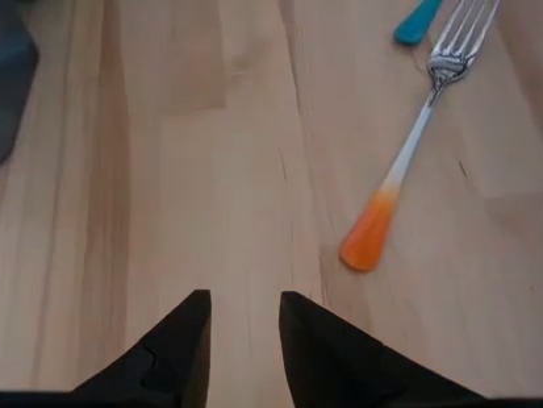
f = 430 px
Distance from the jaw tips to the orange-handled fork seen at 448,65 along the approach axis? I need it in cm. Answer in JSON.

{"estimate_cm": 20}

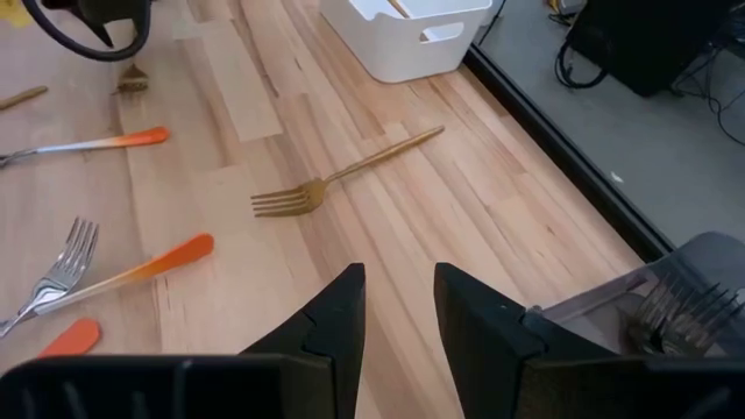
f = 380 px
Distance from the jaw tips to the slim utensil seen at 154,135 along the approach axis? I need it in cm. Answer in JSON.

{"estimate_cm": 24}

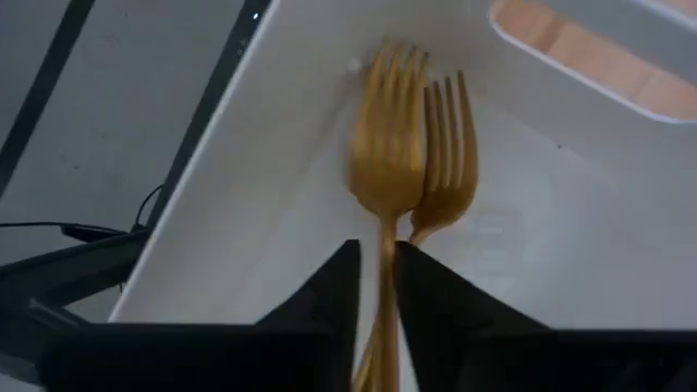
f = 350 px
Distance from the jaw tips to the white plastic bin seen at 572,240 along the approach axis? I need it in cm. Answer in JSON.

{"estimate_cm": 3}

